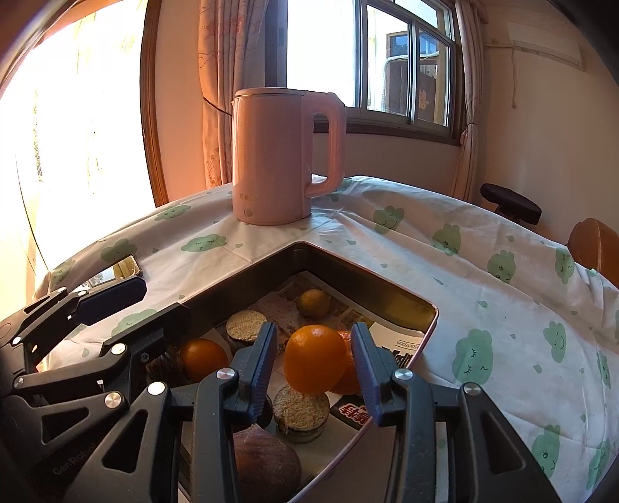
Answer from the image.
<question>Has the surface at (212, 299) got more than 23 cm of space between it and the camera?</question>
<answer>Nope</answer>
<question>Has the surface at (286, 100) got more than 20 cm of space between it and the camera?</question>
<answer>Yep</answer>
<question>Has the surface at (330, 343) got more than 18 cm of space between it and the camera?</question>
<answer>Nope</answer>
<question>Has the surface at (239, 261) got more than 50 cm of space between it and the camera?</question>
<answer>Nope</answer>
<question>Has the surface at (357, 247) got more than 74 cm of space between it and the camera?</question>
<answer>Nope</answer>
<question>Has the surface at (181, 262) got more than 14 cm of space between it and the camera?</question>
<answer>Yep</answer>
<question>For this image, determine the depth of the surface at (363, 159). Reply in plain English.</question>
<answer>Looking through the camera, the surface at (363, 159) is about 129.5 cm away.</answer>
